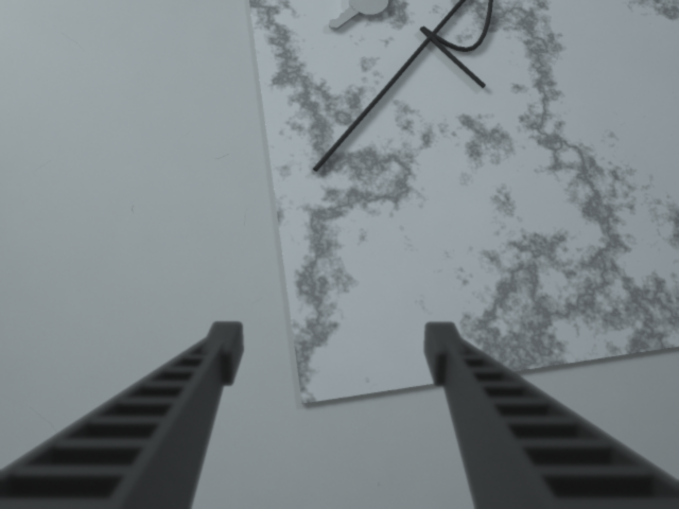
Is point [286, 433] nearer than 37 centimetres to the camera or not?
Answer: yes
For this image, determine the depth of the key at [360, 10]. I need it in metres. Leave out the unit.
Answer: 0.377
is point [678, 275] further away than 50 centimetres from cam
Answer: no
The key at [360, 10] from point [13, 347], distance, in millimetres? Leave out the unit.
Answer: 284
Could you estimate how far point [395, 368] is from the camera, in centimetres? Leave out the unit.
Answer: 30.5
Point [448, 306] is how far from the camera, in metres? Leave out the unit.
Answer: 0.318
